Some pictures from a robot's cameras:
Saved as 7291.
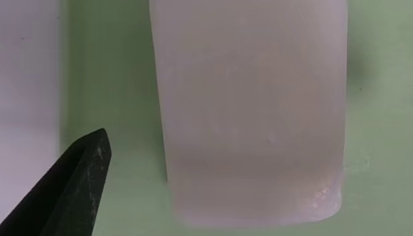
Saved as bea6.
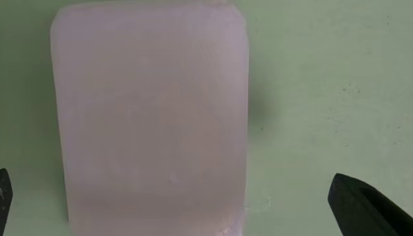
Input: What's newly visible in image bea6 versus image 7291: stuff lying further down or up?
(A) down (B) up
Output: B
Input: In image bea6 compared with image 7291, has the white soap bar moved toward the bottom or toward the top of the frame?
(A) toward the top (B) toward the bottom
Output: B
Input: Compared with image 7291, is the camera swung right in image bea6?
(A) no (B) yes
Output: B
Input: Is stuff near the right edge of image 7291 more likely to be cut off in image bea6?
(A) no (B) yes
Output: A
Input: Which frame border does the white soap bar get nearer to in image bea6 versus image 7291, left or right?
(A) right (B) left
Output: B
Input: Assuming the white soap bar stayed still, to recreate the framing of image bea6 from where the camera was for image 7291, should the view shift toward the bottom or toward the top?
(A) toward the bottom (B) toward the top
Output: B
